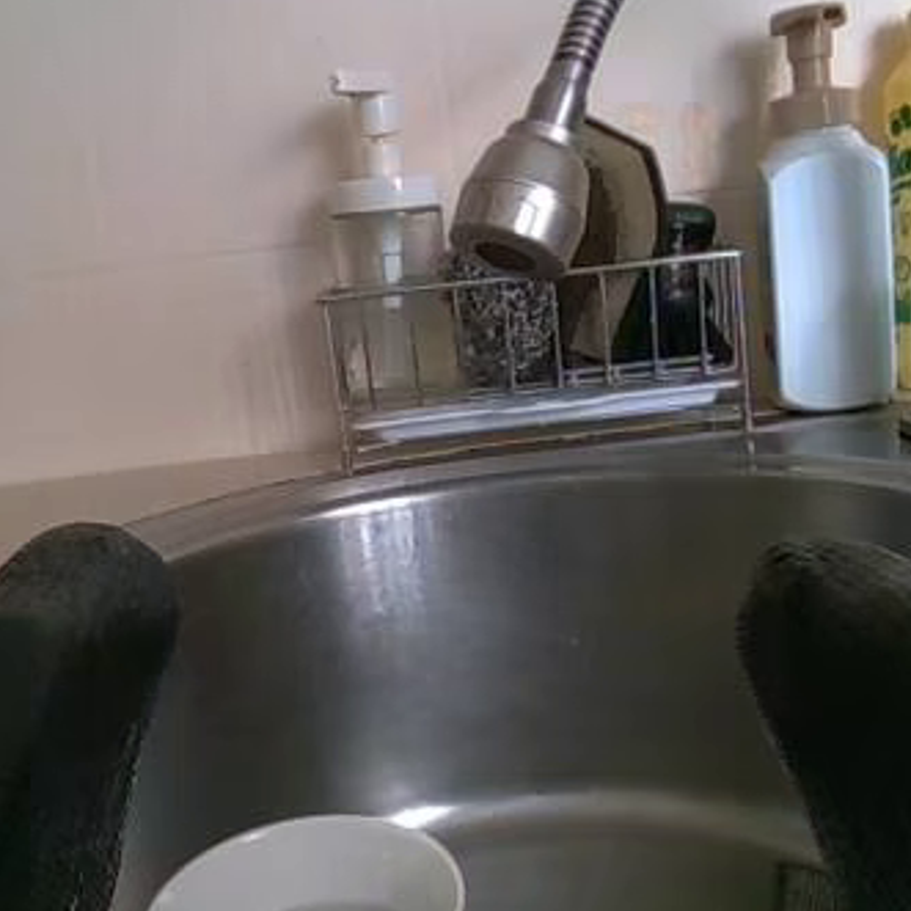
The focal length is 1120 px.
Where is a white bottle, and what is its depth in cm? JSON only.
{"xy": [827, 177], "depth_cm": 50.8}
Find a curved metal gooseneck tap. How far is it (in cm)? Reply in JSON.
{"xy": [521, 207], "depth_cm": 33.7}
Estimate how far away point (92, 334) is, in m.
0.605
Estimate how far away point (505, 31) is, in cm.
56.0
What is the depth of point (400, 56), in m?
0.565
